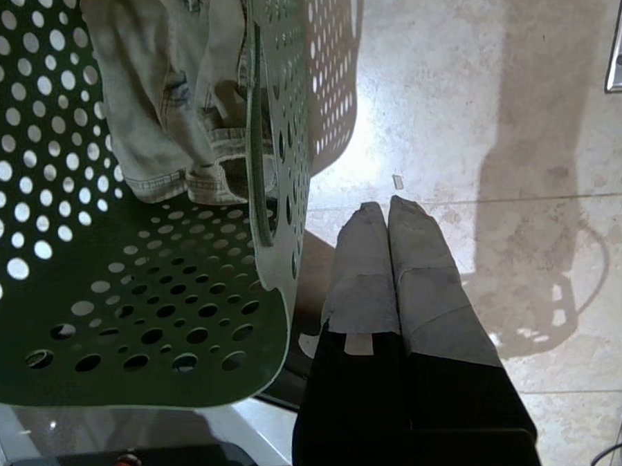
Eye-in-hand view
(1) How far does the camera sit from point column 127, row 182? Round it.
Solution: 53 cm
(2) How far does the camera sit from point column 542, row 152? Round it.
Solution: 51 cm
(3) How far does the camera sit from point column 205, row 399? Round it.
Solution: 31 cm
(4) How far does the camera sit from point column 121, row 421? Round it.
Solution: 43 cm
